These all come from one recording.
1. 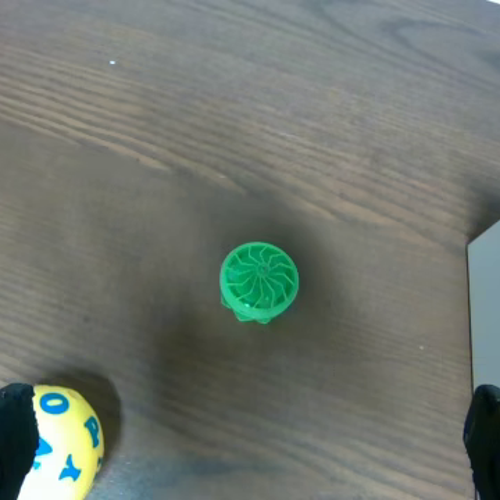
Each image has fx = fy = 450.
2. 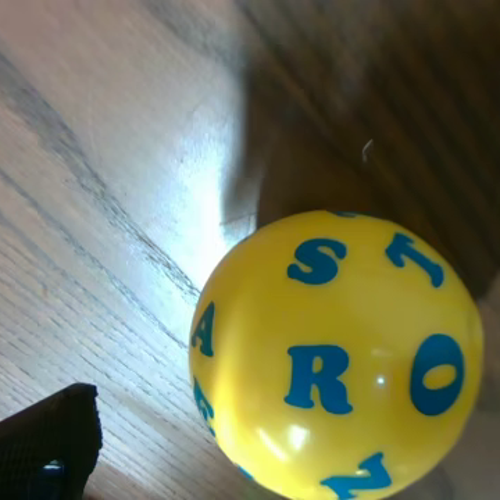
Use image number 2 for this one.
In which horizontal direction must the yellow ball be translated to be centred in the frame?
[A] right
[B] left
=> B
